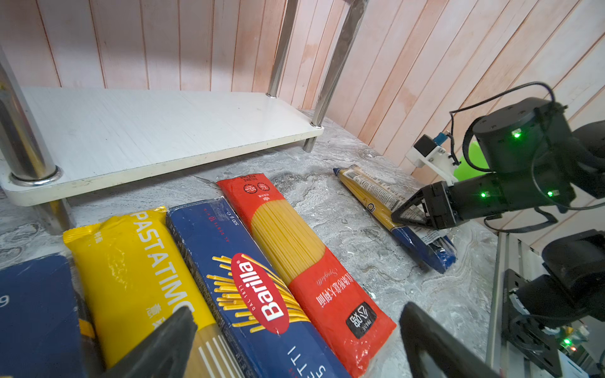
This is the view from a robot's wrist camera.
Q: Tell me by how much the spot at pixel (358, 71) is farther from the camera than the spot at pixel (428, 161). Reply in plain English.
A: Estimated 43 centimeters.
Q: What's the camera depth reading for the spot at pixel (206, 51)? Reply in plain English.
A: 53 centimeters.
Q: What's the camera depth reading for the spot at pixel (202, 228)? Reply in plain English.
A: Maybe 23 centimeters.
Q: What's the camera depth reading for the spot at pixel (446, 104)? Reply in plain English.
A: About 63 centimeters from the camera.
Q: What's the straight distance from the spot at pixel (446, 104) over to the spot at pixel (202, 228)? Reply in plain English.
A: Approximately 74 centimeters.
Q: What depth would a depth sensor at the camera report for the spot at pixel (111, 105)? Reply in plain English.
A: That's 30 centimeters.
Q: What's the z-distance of the spot at pixel (481, 193) from the camera? Reply in plain English.
A: Approximately 30 centimeters.
Q: Based on this photo, what's the distance between the spot at pixel (481, 193) and the spot at pixel (358, 71)? Reply in plain English.
A: It comes to 65 centimeters.
